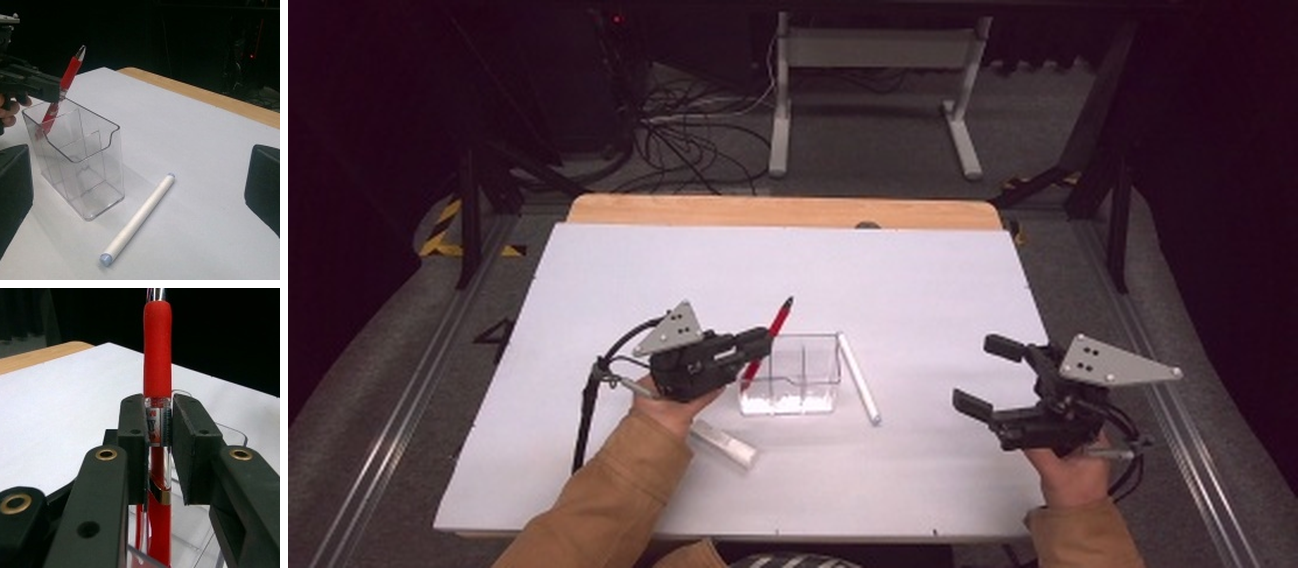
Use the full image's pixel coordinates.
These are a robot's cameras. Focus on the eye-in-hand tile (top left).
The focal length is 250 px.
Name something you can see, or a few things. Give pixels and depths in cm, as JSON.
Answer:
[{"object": "box", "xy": [83, 169], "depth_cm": 24.8}, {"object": "white pen", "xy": [139, 217], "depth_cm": 28.1}]

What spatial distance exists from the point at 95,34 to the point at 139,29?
1.052 feet

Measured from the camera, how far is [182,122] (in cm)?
47.7

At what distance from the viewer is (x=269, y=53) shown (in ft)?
6.49

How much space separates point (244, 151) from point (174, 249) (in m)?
0.21

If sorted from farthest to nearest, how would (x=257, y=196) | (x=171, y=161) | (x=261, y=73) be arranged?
(x=261, y=73)
(x=171, y=161)
(x=257, y=196)

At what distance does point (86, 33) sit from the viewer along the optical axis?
4.305 ft

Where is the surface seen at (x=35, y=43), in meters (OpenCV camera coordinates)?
(-0.488, -0.452, 1.137)

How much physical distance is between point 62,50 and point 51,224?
1150 mm

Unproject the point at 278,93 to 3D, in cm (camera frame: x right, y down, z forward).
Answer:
(111.7, -37.6, 219.2)

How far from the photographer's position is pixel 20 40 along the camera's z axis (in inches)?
42.62

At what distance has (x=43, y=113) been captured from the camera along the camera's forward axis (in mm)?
328

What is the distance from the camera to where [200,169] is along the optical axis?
0.37 m

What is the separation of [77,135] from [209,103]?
359 mm

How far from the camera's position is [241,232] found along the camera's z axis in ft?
0.91

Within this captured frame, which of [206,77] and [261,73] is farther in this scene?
[261,73]

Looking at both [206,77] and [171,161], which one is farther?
[206,77]

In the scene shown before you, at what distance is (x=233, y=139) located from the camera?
42.9 cm
